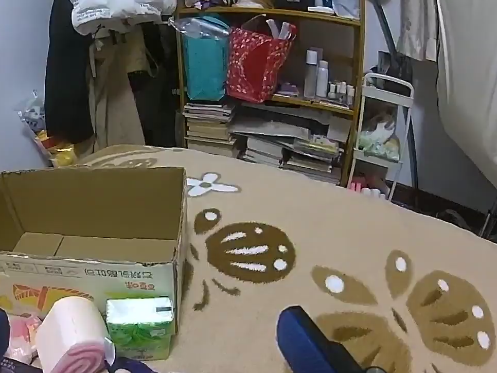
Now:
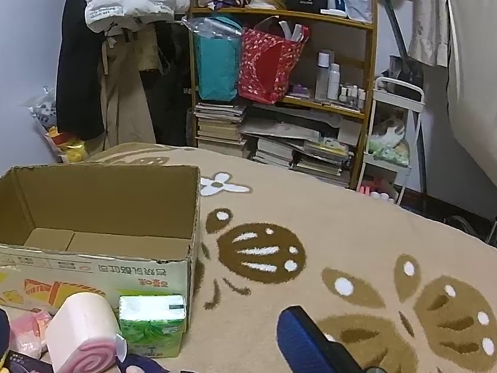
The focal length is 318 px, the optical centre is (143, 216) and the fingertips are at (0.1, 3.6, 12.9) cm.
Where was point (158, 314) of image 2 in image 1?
[145, 317]
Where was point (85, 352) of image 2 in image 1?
[74, 356]
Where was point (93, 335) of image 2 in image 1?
[81, 339]
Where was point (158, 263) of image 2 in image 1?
[144, 265]
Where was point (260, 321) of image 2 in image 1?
[251, 321]
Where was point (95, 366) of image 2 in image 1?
[85, 370]
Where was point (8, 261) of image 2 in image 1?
out of view
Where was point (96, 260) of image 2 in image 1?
[83, 264]
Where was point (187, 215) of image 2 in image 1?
[173, 217]
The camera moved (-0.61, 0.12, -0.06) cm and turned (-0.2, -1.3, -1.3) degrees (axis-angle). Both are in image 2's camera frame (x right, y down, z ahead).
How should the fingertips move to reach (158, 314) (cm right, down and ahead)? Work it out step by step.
Match in image 1: (145, 317)
Lens distortion: small
Corrected for the turn = (145, 317) rotated by (0.2, 1.3, 1.3) degrees = (150, 316)
Disparity in x = 150 − 158 = -8 px, too small to triangulate
Depth by eye ≈ 24.7 cm
Right of the camera ≈ 1.2 cm
Down from the camera ≈ 7.9 cm
Offset = (right, down, depth) − fingertips = (1.2, 7.9, 24.7) − (0.1, 3.6, 12.9) = (1.1, 4.3, 11.8) cm
Between the fingers? no
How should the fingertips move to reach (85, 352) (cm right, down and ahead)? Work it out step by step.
Match in image 1: (74, 356)
Lens distortion: too large to triangulate
Depth by eye ≈ 24.1 cm
Right of the camera ≈ -4.7 cm
Down from the camera ≈ 11.2 cm
Offset = (right, down, depth) − fingertips = (-4.7, 11.2, 24.1) − (0.1, 3.6, 12.9) = (-4.8, 7.6, 11.2) cm
Between the fingers? no
